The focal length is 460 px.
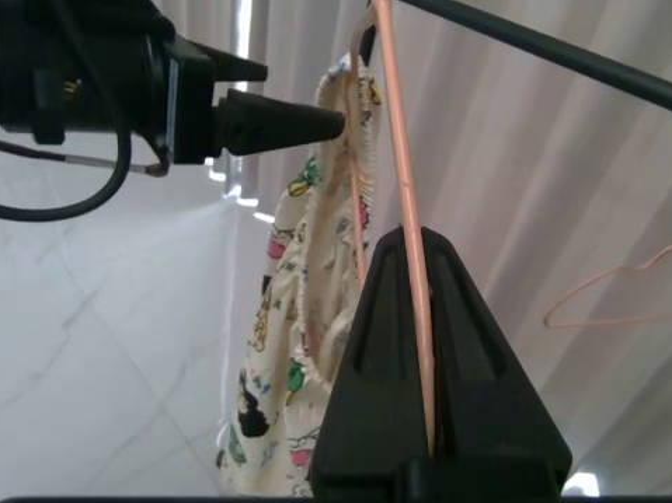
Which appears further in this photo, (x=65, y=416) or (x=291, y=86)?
(x=291, y=86)

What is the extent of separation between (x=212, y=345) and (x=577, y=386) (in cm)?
107.7

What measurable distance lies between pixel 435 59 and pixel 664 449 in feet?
3.69

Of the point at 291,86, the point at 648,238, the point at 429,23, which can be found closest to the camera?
the point at 648,238

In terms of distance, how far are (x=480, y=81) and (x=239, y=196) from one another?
130.1 cm

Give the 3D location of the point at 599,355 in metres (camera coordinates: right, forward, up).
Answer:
(0.670, 1.094, -0.264)

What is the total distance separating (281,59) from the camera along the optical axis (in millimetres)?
1594

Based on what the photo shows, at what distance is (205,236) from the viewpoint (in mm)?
1869

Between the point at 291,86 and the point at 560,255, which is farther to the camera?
the point at 291,86

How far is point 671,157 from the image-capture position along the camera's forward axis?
0.84m

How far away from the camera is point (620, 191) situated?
36.61 inches

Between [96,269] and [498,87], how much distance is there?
1418 millimetres

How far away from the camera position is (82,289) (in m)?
1.55

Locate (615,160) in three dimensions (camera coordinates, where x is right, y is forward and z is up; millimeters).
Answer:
(598, 920, 196)

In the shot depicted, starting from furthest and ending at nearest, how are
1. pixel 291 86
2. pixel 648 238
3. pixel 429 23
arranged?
1. pixel 291 86
2. pixel 429 23
3. pixel 648 238

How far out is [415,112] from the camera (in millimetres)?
1234

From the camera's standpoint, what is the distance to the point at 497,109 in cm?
107.8

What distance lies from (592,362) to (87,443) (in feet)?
4.23

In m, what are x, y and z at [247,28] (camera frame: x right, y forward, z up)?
(-0.321, 1.687, 0.819)

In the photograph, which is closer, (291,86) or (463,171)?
(463,171)

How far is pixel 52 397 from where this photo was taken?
124.7cm

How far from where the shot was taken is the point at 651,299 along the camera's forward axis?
0.96 meters

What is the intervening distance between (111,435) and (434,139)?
45.01 inches
